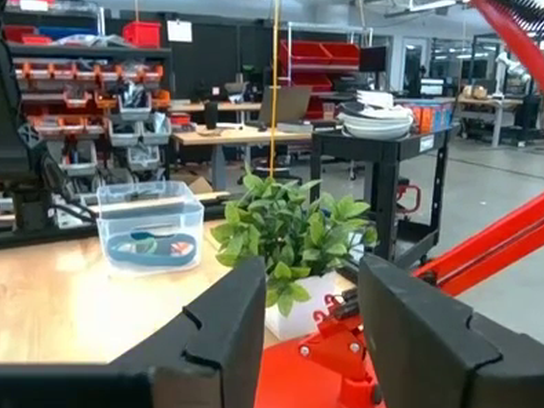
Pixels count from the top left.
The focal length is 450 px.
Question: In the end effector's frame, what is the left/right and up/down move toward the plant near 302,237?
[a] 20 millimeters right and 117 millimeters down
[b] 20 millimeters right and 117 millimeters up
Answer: [a]

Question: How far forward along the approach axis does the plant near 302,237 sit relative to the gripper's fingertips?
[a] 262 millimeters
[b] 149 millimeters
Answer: [a]

